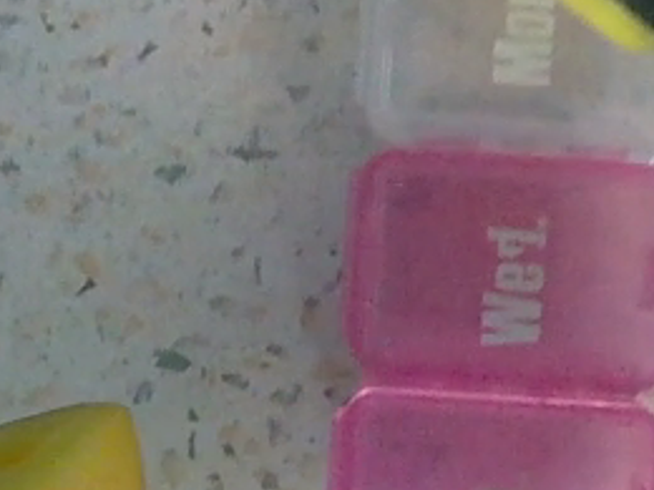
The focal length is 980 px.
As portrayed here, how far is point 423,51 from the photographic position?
13.5cm

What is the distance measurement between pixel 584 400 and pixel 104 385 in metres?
0.07

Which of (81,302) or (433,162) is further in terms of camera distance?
(81,302)

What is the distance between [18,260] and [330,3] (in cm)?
5.8

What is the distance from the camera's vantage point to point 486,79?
13.4 centimetres

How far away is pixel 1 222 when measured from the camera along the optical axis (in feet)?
0.48

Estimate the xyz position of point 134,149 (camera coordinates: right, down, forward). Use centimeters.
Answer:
(-2.7, -1.4, 14.4)

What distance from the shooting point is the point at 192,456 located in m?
0.15

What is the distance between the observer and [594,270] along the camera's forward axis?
0.12m

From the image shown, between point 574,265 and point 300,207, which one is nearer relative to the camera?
point 574,265

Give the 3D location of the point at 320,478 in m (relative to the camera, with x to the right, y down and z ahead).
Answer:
(0.000, 0.032, 0.144)

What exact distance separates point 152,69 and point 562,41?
0.193ft

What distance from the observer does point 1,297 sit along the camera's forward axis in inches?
5.80

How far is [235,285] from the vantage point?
0.471 feet

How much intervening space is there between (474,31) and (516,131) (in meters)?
0.02

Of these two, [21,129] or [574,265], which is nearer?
[574,265]

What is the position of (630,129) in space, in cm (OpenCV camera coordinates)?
(4.2, -1.6, 13.2)

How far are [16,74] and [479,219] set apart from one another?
0.07 metres

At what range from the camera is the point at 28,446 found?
87mm

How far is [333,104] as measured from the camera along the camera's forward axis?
0.459 ft
